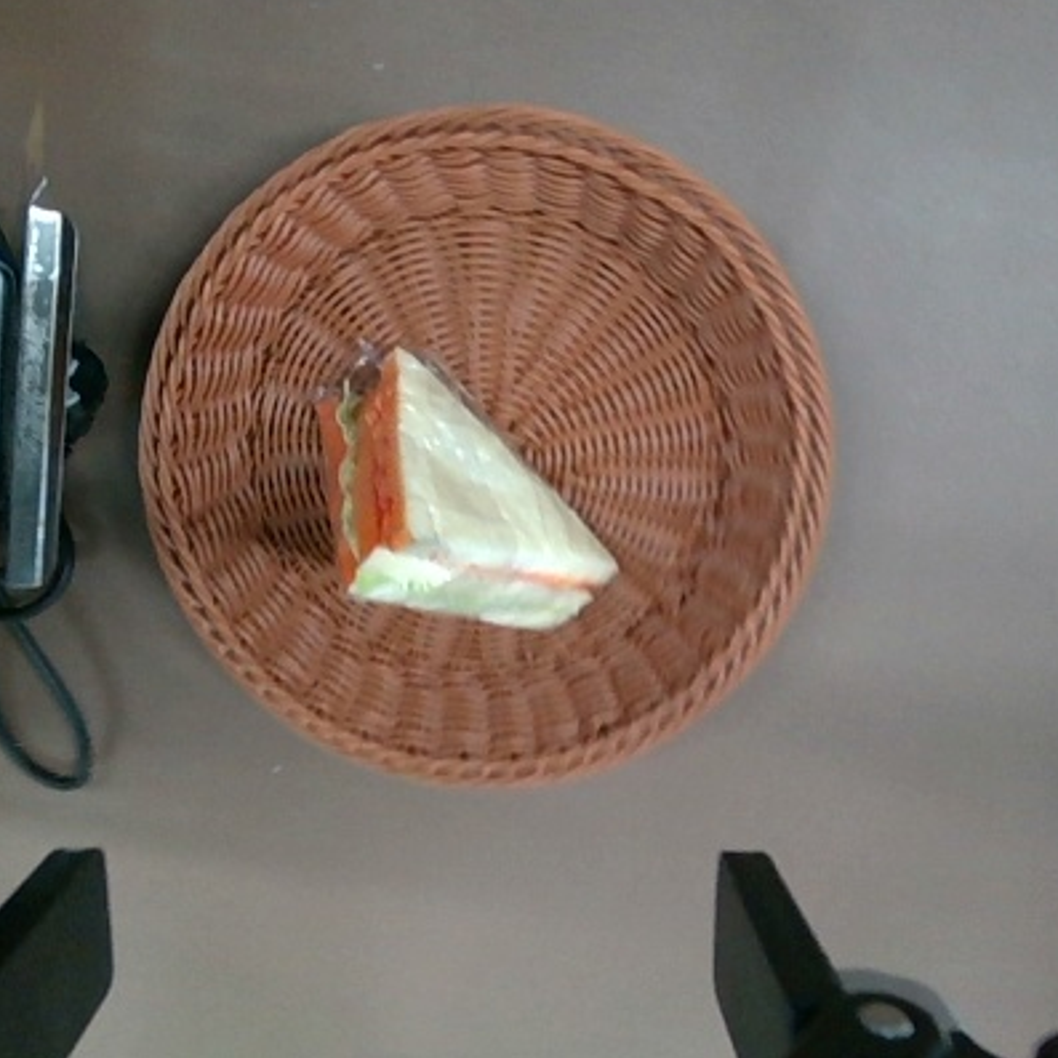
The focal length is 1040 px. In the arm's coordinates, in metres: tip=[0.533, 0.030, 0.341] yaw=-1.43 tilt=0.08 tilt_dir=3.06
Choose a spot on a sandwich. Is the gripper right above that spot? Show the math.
Sandwich: pixel (451, 507)
Spot straight below the gripper: (472, 520)
Gap right in the picture ≈ -0.008 m
Gap up in the picture ≈ 0.005 m
Picture right, in the arm's axes = (cos(yaw), sin(yaw)) = (cos(-1.43), sin(-1.43)) = (0.140, -0.990)
Picture up, in the arm's axes = (-sin(yaw), cos(yaw)) = (0.990, 0.140)
Move = gap right × picture right + gap up × picture up = -0.008 × (0.140, -0.990) + 0.005 × (0.990, 0.140) = (0.004, 0.009) m
New position = tip + move = (0.533, 0.030) + (0.004, 0.009) = (0.537, 0.039) m
Length of the move = √(0.004² + 0.009²) = 0.010 m
Lined up (within 0.02 m)? 0.010 < 0.02, so yes
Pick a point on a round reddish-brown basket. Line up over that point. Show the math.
Round reddish-brown basket: pixel (491, 734)
Spot straight below the gripper: (472, 520)
Gap right in the picture ≈ 0.004 m
Gap up in the picture ≈ -0.120 m
Picture right, in the arm's axes = (cos(yaw), sin(yaw)) = (cos(-1.43), sin(-1.43)) = (0.140, -0.990)
Picture up, in the arm's axes = (-sin(yaw), cos(yaw)) = (0.990, 0.140)
Move = gap right × picture right + gap up × picture up = 0.004 × (0.140, -0.990) + (-0.120) × (0.990, 0.140) = (-0.118, -0.021) m
New position = tip + move = (0.533, 0.030) + (-0.118, -0.021) = (0.415, 0.009) m
Length of the move = √((-0.118)² + (-0.021)²) = 0.120 m
Lined up before moving (within 0.02 m)? 0.120 ≥ 0.02, so no
